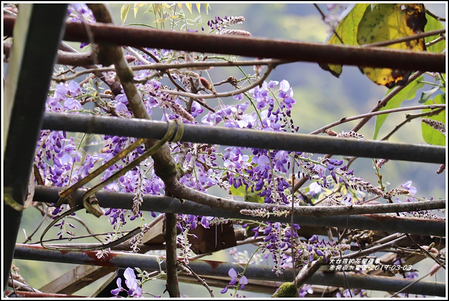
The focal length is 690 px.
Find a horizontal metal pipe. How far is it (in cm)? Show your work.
Pixel: (251, 47)
Opposite edges: (3, 24), (444, 64)
Size in pixels = sqrt((444 - 3)**2 + (64 - 24)**2) = 443 px
Actual size ~ 83.8 cm
Distance from the camera = focal length * actual size / size in pixels = 690 * 83.8 / 443 = 130.5 cm
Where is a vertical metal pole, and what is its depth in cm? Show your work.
Pixel: (26, 107)
Opposite edges: (4, 290), (40, 5)
Size in pixels = sqrt((40 - 4)**2 + (290 - 5)**2) = 287 px
Actual size ~ 55.8 cm
Distance from the camera = focal length * actual size / size in pixels = 690 * 55.8 / 287 = 134.2 cm
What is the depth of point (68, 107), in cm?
198.8
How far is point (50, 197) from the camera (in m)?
1.84
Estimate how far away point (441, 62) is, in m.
1.37
